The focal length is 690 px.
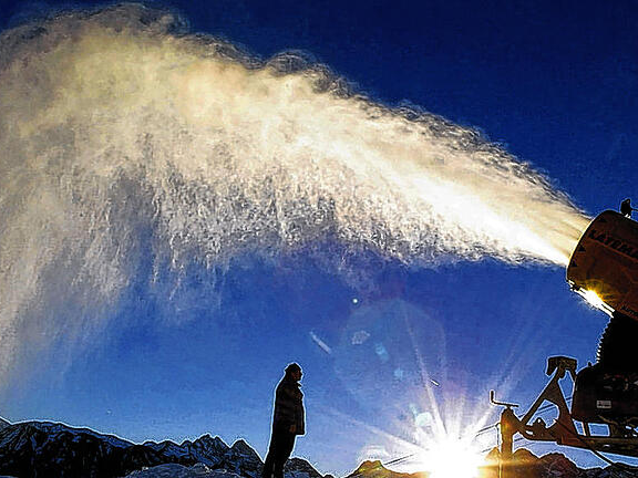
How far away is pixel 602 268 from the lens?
11954 mm

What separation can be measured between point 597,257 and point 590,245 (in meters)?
0.27

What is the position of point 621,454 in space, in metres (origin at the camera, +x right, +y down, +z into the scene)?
(5.31, 3.78, 12.03)

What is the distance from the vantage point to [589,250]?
479 inches

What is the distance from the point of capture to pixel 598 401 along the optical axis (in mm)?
11325

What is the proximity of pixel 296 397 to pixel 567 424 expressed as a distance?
462 cm

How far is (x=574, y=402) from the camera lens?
11556mm

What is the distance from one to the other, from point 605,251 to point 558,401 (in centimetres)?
271

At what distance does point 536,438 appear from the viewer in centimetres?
1181

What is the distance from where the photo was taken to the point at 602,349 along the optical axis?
11798 mm

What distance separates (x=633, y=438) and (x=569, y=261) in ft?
10.5

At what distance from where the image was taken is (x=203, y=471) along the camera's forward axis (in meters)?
12.9

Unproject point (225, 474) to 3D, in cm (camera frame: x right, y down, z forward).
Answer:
(-174, 436, 1283)

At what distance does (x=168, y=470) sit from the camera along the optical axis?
13.2 m

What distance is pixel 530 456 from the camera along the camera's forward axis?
14.2m

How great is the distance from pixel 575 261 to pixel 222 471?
25.3ft

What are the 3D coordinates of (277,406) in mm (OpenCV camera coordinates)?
(-719, 2907, 11973)
